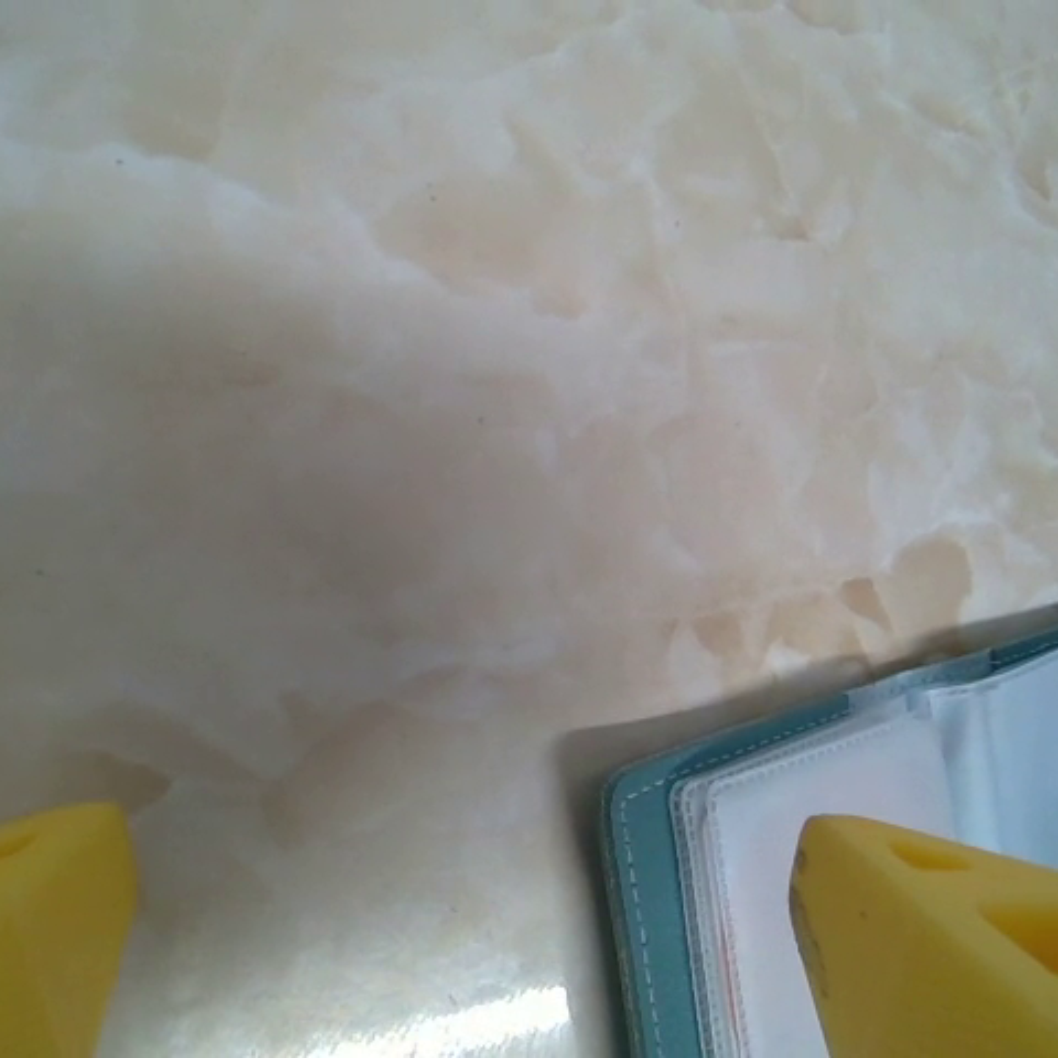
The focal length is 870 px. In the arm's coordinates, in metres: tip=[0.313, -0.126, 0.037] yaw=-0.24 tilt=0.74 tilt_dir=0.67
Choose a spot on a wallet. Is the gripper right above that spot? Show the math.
Wallet: at (1023, 750)
Where the gripper would land: (371, 810)
Error right in the picture ≈ 0.135 m
Error up in the picture ≈ 0.001 m
Picture right, in the arm's axes = (cos(yaw), sin(yaw)) = (cos(-0.24), sin(-0.24)) = (0.971, -0.238)
Picture up, in the arm's axes = (-sin(yaw), cos(yaw)) = (0.238, 0.971)
Move = error right × picture right + error up × picture up = 0.135 × (0.971, -0.238) + 0.001 × (0.238, 0.971) = (0.131, -0.031) m
Target = tip + move = (0.313, -0.126) + (0.131, -0.031) = (0.444, -0.157) m
Distance to move = √(0.131² + (-0.031)²) = 0.135 m
Lined up (within 0.02 m)? 0.135 ≥ 0.02, so no
